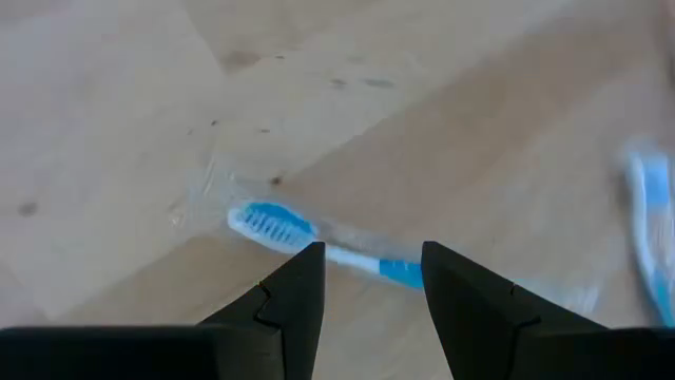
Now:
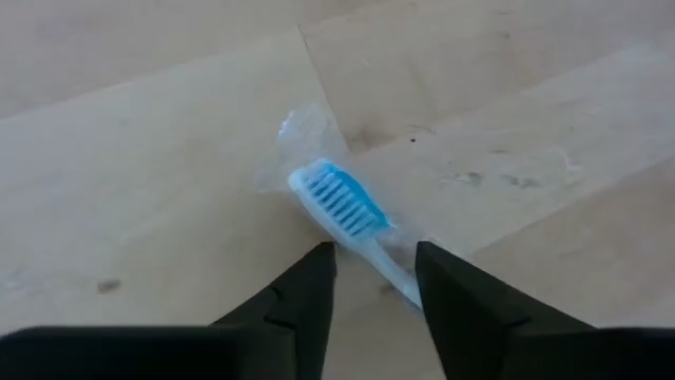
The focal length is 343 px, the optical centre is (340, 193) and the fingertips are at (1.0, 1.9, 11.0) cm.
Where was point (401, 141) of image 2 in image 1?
[270, 59]
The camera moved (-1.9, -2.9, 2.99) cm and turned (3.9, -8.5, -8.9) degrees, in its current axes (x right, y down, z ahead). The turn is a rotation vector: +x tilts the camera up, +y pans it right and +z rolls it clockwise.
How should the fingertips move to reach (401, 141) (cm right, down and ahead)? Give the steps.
Match in image 1: (270, 59)
Lens distortion: small
Without the rotation = (270, 59) rotated by (-3.9, 8.5, 8.9) degrees = (342, 82)
Disparity in x = 342 − 401 = -59 px
Pixels from centre = 342 − 340 = 2 px
Depth = (focal length × move right − pixels from centre × move ahead) ÷ disparity = (343 × (-1.9) − 2 × 2.99) ÷ (-59) = (-651.7 − 5.98) ÷ (-59) = -657.68 ÷ (-59) = 11.1 cm
Right of the camera = (x − centre x) × depth ÷ focal length = (401 − 340) × 11.1 ÷ 343 = 2.0 cm
Down from the camera = (y − centre y) × depth ÷ focal length = (141 − 193) × 11.1 ÷ 343 = -1.7 cm
From the fingertips = (right, down, depth) − fingertips = (2.0, -1.7, 11.1) − (1.0, 1.9, 11.0) = (1.0, -3.6, 0.1) cm
Is that point where the fingertips would close? no
